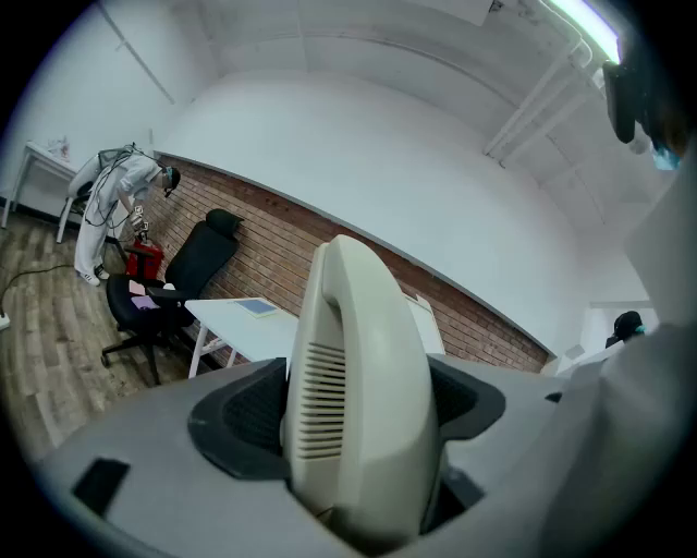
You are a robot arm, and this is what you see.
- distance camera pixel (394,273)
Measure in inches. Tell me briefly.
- Around 43.7 inches.
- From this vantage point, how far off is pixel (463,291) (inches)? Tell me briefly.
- About 40.4 inches from the camera.
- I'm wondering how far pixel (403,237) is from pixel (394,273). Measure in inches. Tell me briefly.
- approx 10.1 inches
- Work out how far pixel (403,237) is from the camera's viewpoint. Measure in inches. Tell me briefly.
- Looks like 38.7 inches.
